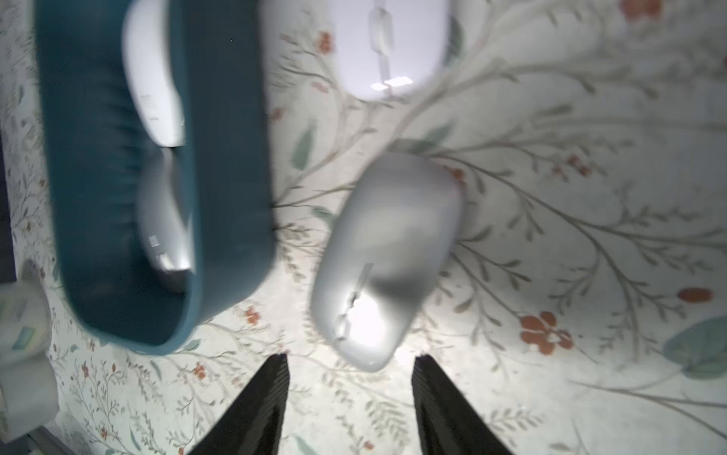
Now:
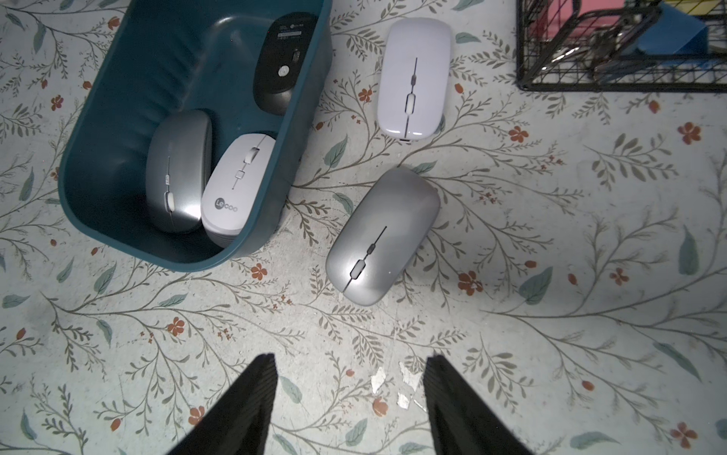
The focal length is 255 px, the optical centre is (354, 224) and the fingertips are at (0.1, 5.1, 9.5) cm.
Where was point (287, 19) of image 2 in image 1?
out of view
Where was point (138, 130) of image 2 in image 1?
[115, 200]
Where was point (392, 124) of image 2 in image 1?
[361, 80]
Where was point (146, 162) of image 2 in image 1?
[137, 230]
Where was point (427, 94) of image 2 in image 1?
[411, 3]
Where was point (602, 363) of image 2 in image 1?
out of view
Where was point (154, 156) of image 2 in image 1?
[141, 221]
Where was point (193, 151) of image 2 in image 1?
[163, 202]
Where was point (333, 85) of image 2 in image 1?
[281, 44]
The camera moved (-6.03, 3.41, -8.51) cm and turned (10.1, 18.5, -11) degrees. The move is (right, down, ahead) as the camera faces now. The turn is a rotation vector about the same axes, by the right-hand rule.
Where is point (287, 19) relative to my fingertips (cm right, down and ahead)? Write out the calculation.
Same point in image 1: out of view, so can't triangulate
Depth by eye: about 22.9 cm
Right of the camera: about -6.0 cm
Down from the camera: about -17.1 cm
Offset = (right, down, depth) - fingertips = (-6.0, -17.1, 22.9) - (0.1, 5.1, 9.5) = (-6.1, -22.2, 13.4) cm
Between the fingers? no
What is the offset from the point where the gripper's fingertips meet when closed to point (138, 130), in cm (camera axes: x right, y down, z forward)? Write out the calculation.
Same point in image 1: (115, 200)
Lens distortion: small
Without the rotation = (115, 200) rotated by (-10.1, -18.5, 11) degrees = (-95, 167)
Parallax in x = -95 - 138 = -233 px
Pixels from centre = -95 - 354 = -449 px
Depth = (focal length * move right - pixels from centre * move ahead) / parallax = (255 * (-6.03) - (-449) * (-8.51)) / (-233) = (-1537.65 - 3820.99) / (-233) = -5358.64 / (-233) = 23.0 cm
Right of the camera: about -19.5 cm
Down from the camera: about -7.9 cm
Offset = (right, down, depth) - fingertips = (-19.5, -7.9, 23.0) - (0.1, 5.1, 9.5) = (-19.6, -13.0, 13.5) cm
Between the fingers? no
